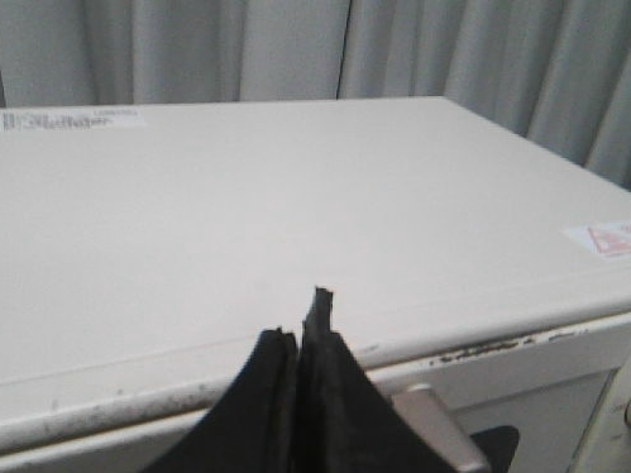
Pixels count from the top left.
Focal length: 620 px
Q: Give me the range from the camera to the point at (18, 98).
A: That's 44.8 cm.
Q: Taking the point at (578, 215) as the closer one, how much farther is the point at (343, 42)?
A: By about 32.4 cm.
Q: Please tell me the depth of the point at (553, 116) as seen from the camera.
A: About 72.2 cm.
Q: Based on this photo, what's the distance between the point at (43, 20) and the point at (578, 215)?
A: That's roughly 37.4 cm.
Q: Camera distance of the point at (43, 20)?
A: 43.1 cm, roughly.
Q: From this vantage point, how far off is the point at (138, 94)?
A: It's 48.9 cm away.
